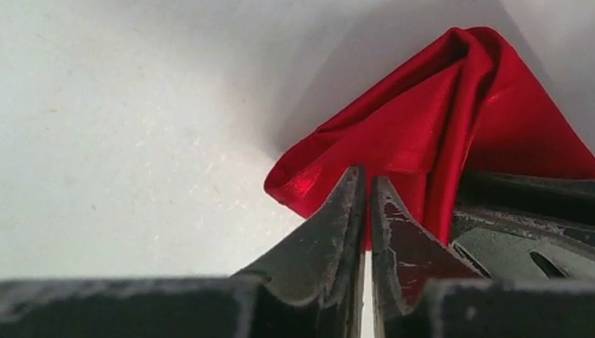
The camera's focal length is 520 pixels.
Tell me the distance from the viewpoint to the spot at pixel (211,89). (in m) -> roughly 0.161m
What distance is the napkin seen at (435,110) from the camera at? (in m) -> roughly 0.152m
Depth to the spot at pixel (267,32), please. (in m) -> roughly 0.155m
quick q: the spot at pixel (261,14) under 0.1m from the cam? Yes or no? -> no
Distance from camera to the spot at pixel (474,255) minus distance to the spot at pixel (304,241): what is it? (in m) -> roughly 0.076m
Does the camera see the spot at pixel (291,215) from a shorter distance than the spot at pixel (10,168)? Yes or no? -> no
